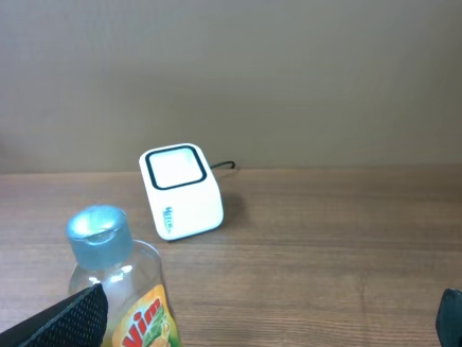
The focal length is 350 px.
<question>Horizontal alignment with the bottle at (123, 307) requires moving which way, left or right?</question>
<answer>left</answer>
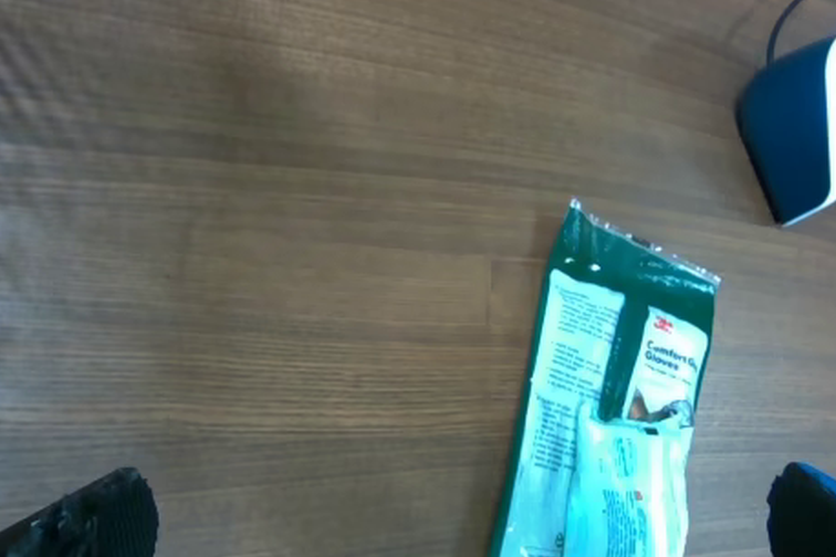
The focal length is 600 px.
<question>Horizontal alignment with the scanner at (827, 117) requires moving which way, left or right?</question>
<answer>right</answer>
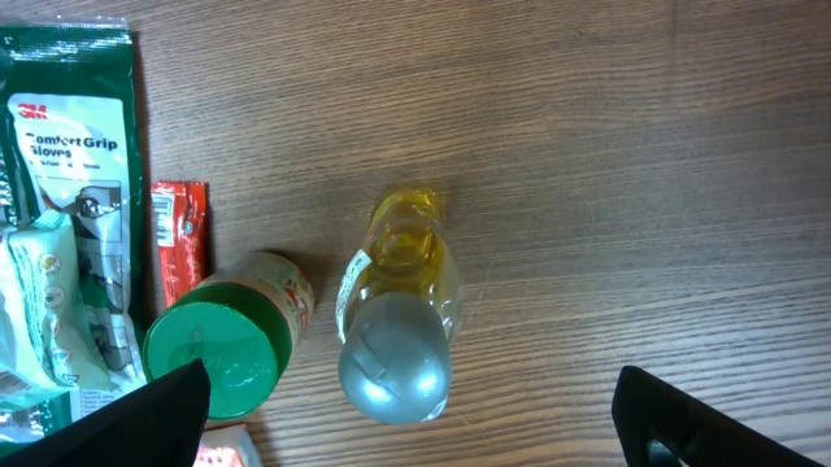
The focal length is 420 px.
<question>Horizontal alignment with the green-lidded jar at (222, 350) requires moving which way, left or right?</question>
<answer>left</answer>
